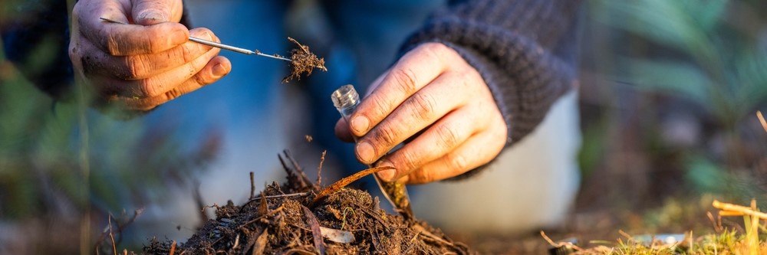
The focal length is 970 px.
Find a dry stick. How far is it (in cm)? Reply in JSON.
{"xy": [347, 181], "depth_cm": 71.1}
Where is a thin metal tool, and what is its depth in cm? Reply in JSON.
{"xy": [220, 44], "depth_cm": 71.0}
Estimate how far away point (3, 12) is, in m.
0.817
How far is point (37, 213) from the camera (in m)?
0.841
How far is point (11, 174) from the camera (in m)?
0.828
